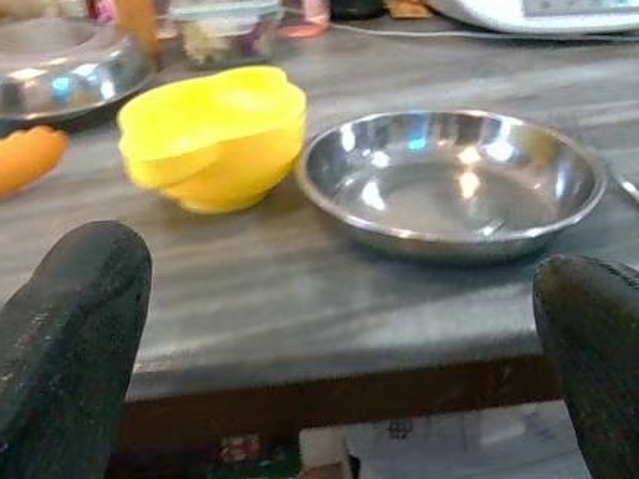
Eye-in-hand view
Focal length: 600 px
closest to lens, the yellow bowl at (217,137) or the point at (536,301)	point at (536,301)
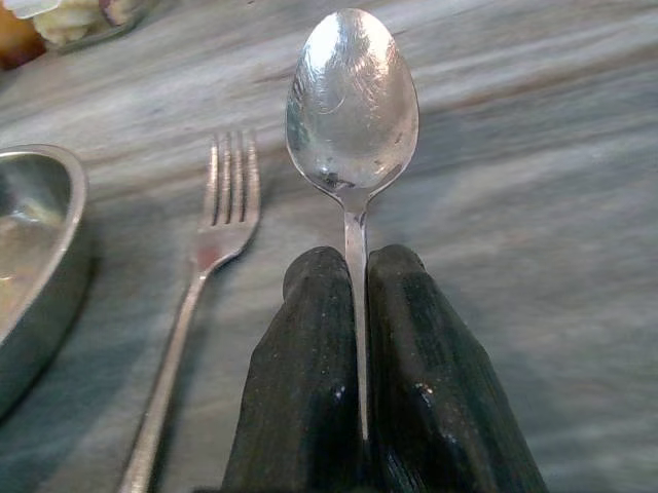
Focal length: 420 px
closest to lens, the spoon at (352,104) or the point at (146,52)	spoon at (352,104)
